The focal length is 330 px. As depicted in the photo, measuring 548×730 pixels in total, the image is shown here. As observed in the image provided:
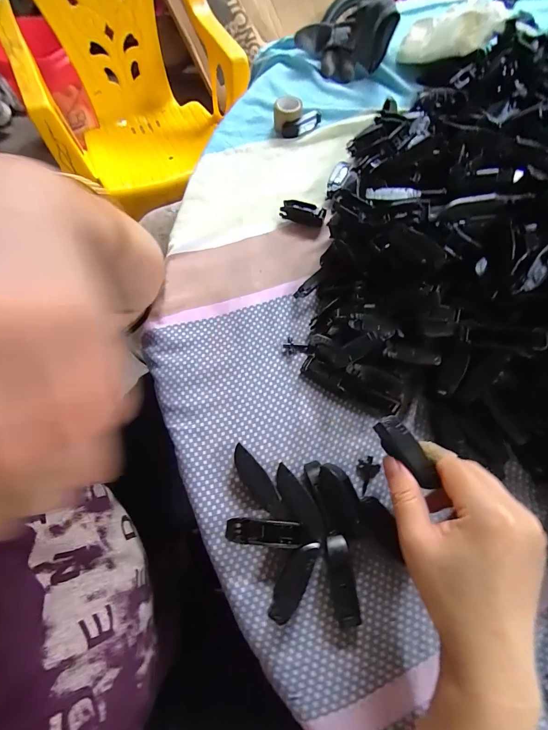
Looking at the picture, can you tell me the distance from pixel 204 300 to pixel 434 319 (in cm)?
21.0

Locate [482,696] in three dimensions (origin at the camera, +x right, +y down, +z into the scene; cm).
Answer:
(10.1, 16.0, 15.9)

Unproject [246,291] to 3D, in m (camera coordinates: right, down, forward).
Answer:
(-0.028, -0.074, 0.329)

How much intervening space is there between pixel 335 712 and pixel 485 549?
0.153 metres

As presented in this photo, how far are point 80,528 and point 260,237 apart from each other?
315 millimetres

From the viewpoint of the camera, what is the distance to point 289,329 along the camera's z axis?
1.035 feet

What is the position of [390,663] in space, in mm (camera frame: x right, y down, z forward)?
(79, 202, 223)

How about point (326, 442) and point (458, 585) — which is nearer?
point (458, 585)

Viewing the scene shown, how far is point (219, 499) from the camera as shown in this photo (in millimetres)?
260

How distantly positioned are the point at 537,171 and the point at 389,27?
0.313 meters

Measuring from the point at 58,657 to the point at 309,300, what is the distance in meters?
0.318

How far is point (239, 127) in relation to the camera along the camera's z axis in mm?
430

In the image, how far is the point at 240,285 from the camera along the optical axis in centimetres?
33.4

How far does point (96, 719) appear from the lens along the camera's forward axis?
7.64 inches

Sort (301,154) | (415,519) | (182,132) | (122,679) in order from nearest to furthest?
(415,519) < (122,679) < (301,154) < (182,132)

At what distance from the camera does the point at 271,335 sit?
31.1cm

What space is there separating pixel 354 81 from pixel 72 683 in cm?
69.0

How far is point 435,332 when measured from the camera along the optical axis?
27.0 centimetres

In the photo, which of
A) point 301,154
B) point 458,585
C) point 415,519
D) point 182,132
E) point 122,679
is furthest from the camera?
point 182,132

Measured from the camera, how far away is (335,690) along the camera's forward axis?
0.218 metres

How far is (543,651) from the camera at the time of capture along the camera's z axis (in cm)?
22.9

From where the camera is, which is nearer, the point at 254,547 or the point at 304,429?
the point at 254,547
